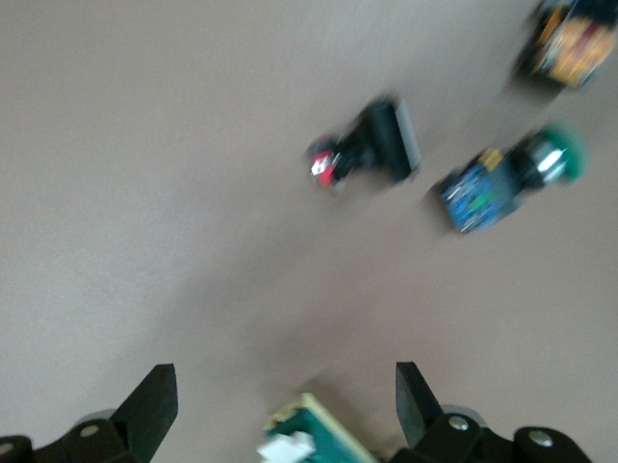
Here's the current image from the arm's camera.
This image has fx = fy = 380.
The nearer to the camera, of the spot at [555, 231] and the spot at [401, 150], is the spot at [401, 150].
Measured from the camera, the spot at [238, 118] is 243mm away.
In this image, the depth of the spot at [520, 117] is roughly 239mm.
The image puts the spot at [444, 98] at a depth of 237mm.
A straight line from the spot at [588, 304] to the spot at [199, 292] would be 298mm long.
